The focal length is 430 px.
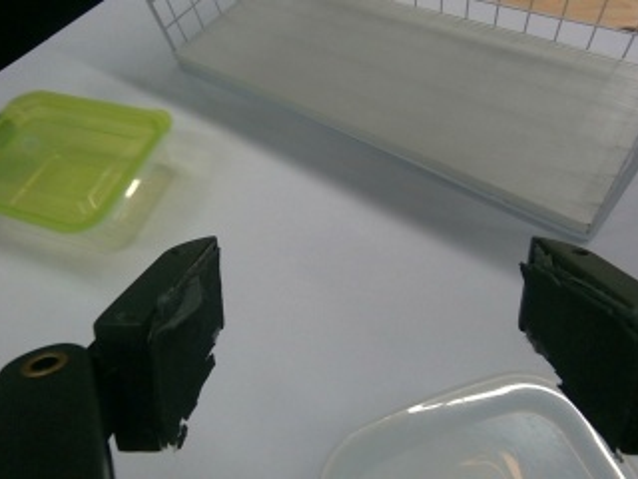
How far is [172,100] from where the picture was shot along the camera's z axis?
0.407m

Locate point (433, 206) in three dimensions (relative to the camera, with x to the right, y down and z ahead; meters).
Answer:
(0.080, -0.023, 0.297)

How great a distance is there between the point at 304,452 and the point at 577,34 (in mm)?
373

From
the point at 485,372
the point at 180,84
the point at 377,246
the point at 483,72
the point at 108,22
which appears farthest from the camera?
the point at 108,22

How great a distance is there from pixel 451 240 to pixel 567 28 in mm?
222

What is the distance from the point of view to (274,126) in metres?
0.365

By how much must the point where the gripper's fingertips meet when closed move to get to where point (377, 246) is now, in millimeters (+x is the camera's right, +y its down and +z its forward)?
(27, -2, 177)

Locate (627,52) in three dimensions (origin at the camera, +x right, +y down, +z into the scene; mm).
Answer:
(238, -144, 323)

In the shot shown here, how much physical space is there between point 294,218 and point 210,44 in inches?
8.61

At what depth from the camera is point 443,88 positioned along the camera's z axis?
0.334 metres

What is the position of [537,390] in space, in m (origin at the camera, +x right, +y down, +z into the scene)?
(0.117, 0.080, 0.226)

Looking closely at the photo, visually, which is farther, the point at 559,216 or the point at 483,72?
the point at 483,72

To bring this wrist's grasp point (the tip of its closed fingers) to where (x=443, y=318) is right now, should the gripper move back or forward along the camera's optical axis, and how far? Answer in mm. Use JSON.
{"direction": "forward", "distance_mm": 144}

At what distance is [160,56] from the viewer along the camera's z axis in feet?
1.469

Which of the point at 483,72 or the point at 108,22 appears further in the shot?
the point at 108,22

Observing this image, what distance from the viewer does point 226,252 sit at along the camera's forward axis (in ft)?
1.012

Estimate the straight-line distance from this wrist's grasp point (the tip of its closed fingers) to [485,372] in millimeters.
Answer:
162

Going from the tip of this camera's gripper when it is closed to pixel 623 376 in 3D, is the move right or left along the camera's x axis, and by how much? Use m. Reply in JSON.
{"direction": "right", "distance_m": 0.036}

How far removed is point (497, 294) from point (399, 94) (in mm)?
174

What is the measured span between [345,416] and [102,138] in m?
0.279

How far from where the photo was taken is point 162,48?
0.454m

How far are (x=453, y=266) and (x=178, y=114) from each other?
278 mm

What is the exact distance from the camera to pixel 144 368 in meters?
0.067

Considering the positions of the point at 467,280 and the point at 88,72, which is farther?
the point at 88,72

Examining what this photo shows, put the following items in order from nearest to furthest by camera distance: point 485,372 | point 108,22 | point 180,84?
point 485,372 < point 180,84 < point 108,22

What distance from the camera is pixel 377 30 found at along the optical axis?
384 millimetres

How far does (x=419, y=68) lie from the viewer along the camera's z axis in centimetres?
35.0
